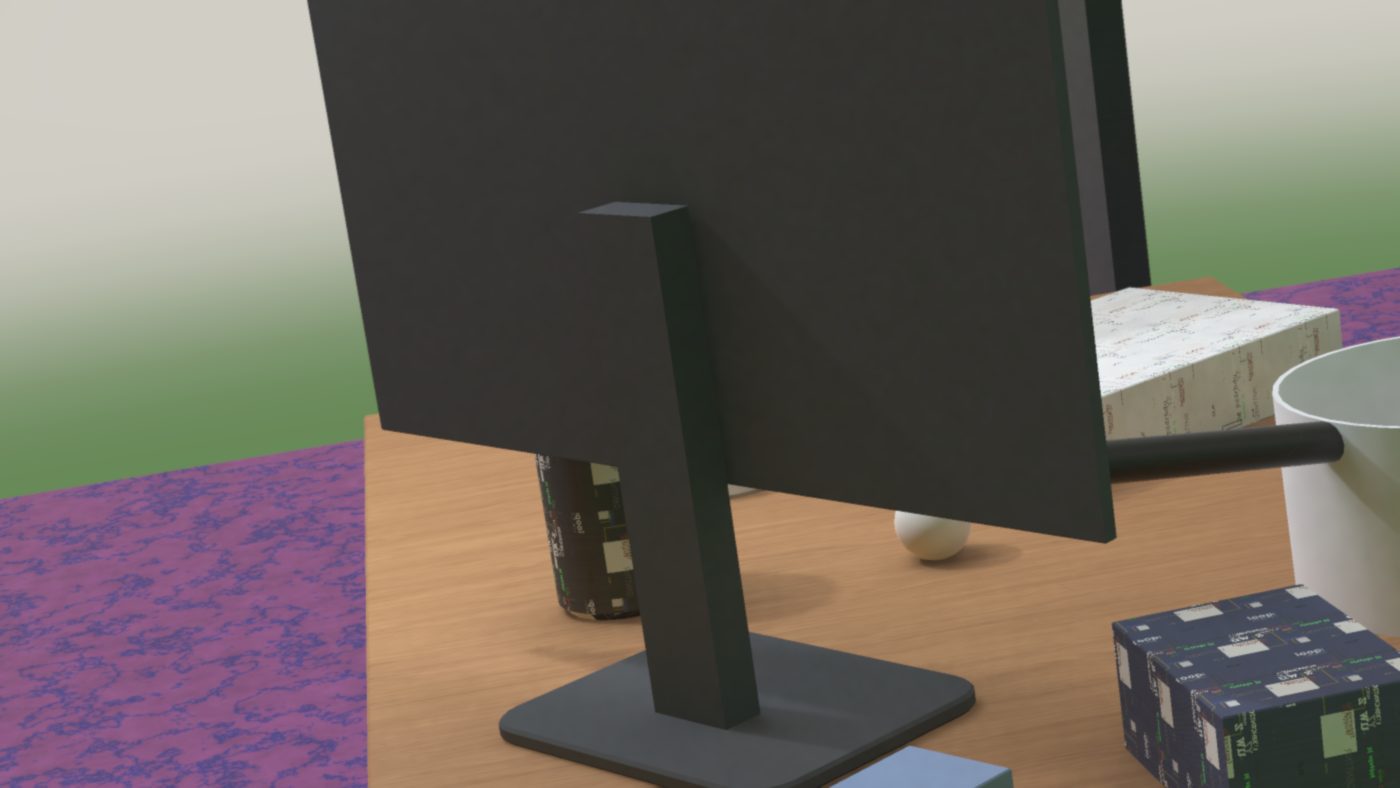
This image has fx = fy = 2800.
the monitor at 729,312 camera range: 1.4 metres.
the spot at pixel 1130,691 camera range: 1.3 metres.
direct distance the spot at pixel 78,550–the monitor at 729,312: 4.4 metres.
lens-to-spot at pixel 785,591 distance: 1.7 metres.
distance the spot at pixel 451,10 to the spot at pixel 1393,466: 0.5 metres.
